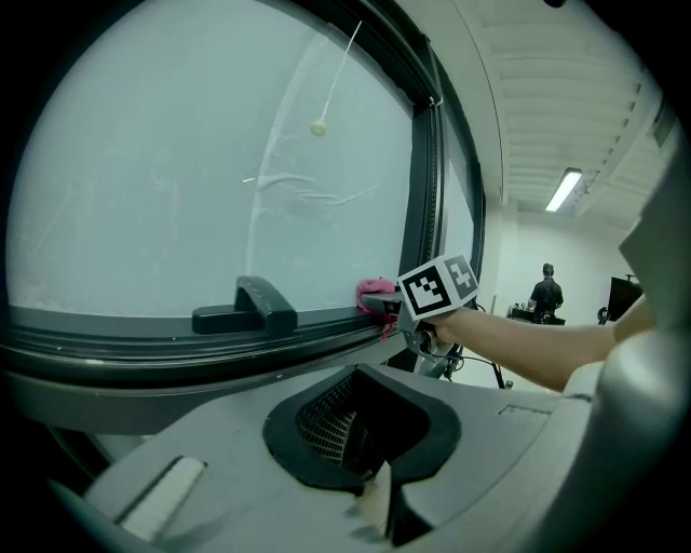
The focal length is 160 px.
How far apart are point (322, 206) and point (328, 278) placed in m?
0.127

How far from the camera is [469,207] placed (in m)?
1.197

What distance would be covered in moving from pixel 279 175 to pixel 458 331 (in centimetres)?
33.5

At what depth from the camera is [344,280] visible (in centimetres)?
32.4

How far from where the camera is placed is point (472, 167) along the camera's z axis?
4.414 feet

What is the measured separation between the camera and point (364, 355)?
0.276 m

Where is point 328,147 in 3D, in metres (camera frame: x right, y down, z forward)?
(-0.033, -0.232, 0.245)

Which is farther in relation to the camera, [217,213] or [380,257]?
[380,257]

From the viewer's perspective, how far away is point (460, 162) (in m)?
0.954

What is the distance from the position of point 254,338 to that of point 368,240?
0.287 meters

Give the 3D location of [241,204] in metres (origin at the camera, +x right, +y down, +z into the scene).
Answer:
(-0.137, -0.094, 0.179)

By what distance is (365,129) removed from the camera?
29.2 cm

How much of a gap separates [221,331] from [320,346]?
0.119 meters

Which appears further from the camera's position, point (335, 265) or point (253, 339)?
point (335, 265)

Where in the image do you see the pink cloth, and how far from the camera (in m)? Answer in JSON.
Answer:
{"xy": [376, 288], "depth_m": 0.307}

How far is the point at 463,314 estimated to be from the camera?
0.192 m

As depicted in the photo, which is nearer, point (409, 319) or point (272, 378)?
point (272, 378)

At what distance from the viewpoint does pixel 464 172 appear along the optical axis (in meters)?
1.059
